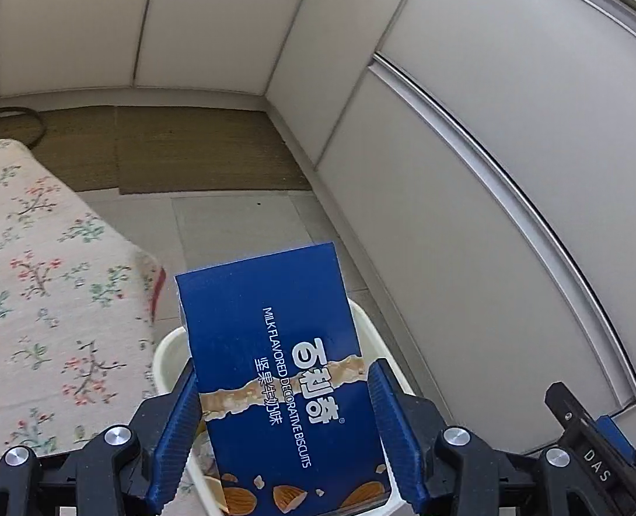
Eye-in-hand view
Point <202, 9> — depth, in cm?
approx. 72.3 cm
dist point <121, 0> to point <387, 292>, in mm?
approx. 908 mm
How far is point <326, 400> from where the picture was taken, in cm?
approx. 10.1 cm
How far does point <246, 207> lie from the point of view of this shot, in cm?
approx. 80.5 cm
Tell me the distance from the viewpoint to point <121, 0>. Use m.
approx. 0.600 m
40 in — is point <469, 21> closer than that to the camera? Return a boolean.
true
